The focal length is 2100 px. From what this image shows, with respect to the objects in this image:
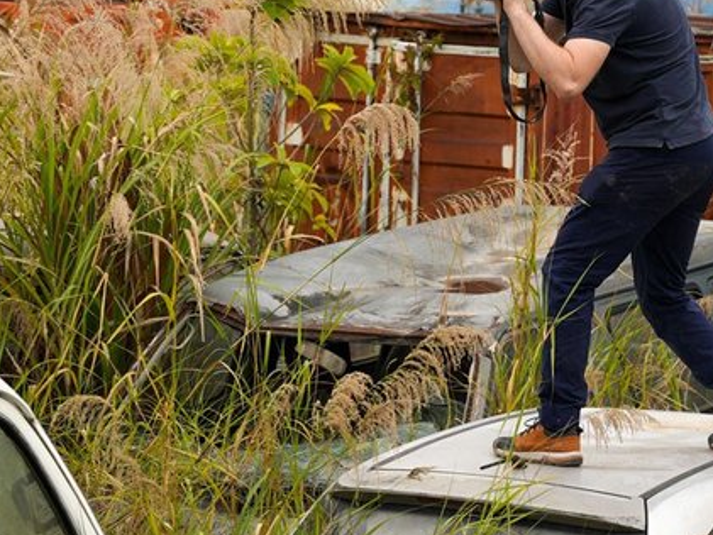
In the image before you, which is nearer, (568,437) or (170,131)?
(568,437)

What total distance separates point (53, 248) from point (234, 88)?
1719 millimetres

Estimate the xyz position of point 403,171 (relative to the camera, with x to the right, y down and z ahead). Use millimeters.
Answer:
(254, -509, 11178)

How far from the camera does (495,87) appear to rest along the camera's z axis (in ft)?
36.4

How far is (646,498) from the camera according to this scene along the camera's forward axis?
16.6 feet

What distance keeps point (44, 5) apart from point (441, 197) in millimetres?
3294

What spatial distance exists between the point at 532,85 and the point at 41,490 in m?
6.36

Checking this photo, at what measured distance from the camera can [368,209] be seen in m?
10.8

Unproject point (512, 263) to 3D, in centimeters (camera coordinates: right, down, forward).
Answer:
(57, -2, 761)

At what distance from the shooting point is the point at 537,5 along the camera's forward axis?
6463 millimetres

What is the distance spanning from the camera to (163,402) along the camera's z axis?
19.3 ft

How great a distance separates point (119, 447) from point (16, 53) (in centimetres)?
210

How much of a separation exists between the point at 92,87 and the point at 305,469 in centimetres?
210

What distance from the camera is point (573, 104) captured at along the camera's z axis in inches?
421

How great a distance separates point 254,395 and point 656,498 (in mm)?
1744

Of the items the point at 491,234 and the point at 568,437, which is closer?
the point at 568,437

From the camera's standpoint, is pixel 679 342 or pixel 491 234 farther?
pixel 491 234

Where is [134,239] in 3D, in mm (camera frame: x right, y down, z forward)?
(-724, -93, 6996)

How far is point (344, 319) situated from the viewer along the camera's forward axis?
676cm

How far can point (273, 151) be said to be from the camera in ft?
27.7

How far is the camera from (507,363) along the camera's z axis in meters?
6.87
